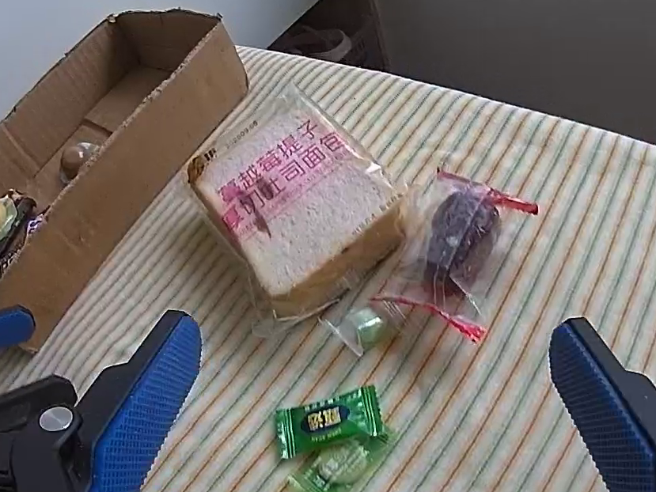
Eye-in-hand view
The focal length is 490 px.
From the image, the width of the bagged bread slice is estimated at 7.8 cm.
Between the bagged bread slice and the cardboard box at (186,88), the one closer to the camera is the bagged bread slice.
